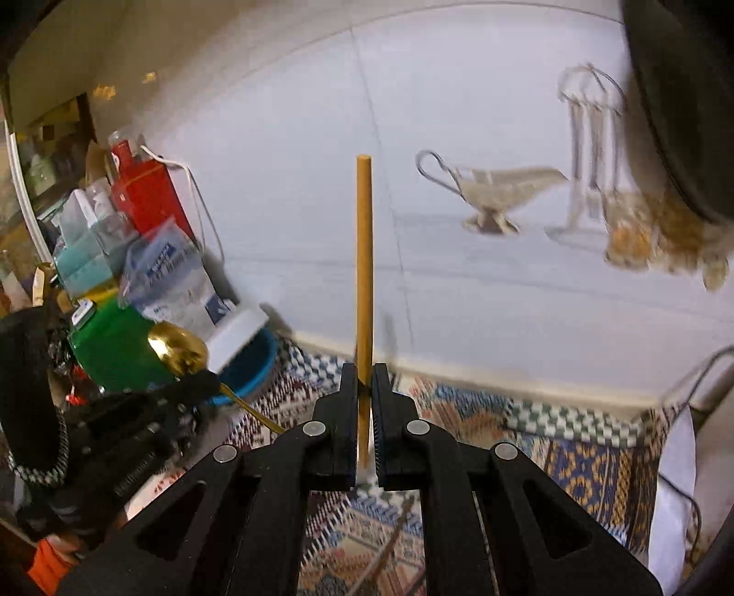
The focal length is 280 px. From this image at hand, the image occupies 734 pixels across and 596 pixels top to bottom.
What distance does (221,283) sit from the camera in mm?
552

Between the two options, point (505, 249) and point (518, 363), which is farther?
point (518, 363)

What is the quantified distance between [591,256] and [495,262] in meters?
0.101

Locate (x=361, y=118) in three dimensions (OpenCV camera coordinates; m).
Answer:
(0.003, -0.171, 0.224)

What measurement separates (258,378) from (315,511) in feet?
0.745

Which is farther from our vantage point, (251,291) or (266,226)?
(251,291)

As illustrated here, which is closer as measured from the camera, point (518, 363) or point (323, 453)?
point (323, 453)

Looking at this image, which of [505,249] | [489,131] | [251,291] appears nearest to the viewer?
[489,131]

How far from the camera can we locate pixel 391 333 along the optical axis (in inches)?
15.53

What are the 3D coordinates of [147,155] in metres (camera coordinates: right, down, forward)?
(-0.414, -0.290, 0.382)

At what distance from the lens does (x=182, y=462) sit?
0.352 metres

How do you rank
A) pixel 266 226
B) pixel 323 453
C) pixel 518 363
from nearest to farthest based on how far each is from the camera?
pixel 323 453 < pixel 518 363 < pixel 266 226

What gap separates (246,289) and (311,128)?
0.349 m

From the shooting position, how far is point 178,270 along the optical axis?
389 millimetres

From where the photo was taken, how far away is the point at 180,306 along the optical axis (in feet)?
1.239

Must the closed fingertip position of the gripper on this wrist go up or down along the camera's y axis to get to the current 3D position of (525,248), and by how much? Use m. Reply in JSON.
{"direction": "up", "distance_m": 0.088}

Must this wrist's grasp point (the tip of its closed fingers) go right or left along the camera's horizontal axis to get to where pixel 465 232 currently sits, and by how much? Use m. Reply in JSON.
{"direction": "right", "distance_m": 0.101}

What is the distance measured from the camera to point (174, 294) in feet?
1.238

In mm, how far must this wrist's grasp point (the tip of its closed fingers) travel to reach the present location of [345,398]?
34

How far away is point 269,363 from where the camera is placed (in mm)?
449

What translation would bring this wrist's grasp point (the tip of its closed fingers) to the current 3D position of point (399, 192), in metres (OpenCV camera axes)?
(0.039, -0.144, 0.129)

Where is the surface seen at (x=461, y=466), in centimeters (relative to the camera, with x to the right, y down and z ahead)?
(2.7, 4.3, 6.1)

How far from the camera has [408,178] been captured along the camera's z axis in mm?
245

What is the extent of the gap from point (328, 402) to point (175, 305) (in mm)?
387

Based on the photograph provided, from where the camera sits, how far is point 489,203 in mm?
223

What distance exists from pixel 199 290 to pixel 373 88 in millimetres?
408

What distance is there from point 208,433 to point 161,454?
0.356 m
